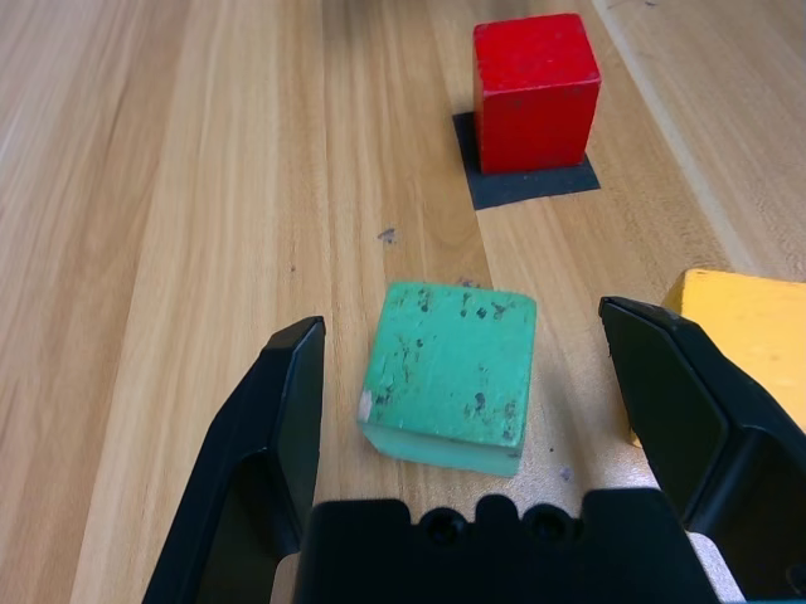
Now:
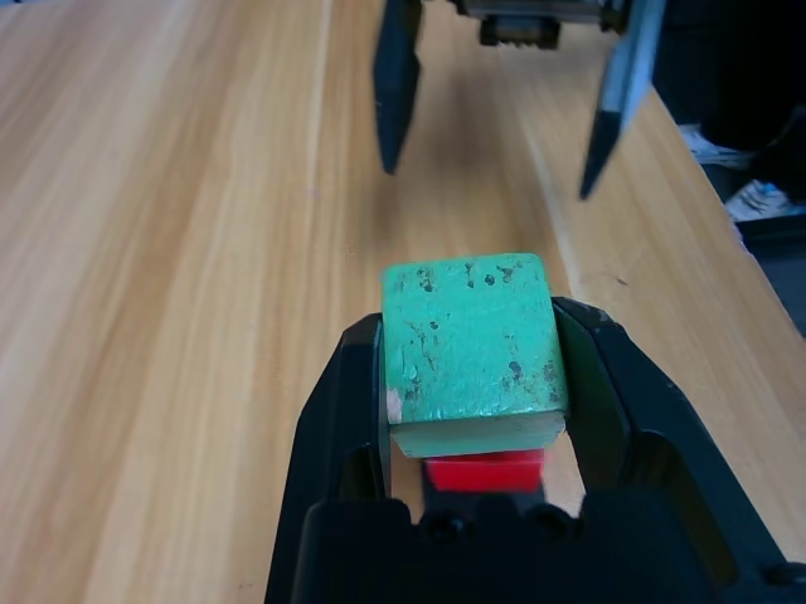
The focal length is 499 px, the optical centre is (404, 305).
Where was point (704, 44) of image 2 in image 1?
out of view
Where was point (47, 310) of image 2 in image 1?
[47, 89]
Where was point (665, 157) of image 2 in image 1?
out of view
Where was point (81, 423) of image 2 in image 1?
[102, 172]
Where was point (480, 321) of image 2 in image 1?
moved
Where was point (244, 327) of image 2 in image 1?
[264, 80]
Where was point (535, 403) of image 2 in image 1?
moved
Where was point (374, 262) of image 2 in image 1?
[392, 16]
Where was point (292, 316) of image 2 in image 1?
[313, 66]
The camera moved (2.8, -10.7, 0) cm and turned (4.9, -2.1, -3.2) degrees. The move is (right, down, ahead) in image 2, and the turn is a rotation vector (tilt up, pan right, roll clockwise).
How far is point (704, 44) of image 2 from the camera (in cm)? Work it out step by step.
Match in image 1: out of view, so can't triangulate
Estimated depth ≈ 155.7 cm
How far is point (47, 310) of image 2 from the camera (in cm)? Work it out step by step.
Match in image 1: (47, 89)
Lens distortion: small
With the camera's turn undone = (47, 89) rotated by (-4.9, 2.1, 3.2) degrees = (96, 125)
Parallax in y = 125 - 310 = -185 px
Pixels from centre = 125 - 305 = -180 px
Depth = (focal length · move down - pixels from centre · move ahead) / parallax = (499 · (-10.7) - (-180) · 0) / (-185) = (-5339.3 - 0) / (-185) = -5339.3 / (-185) = 28.9 cm
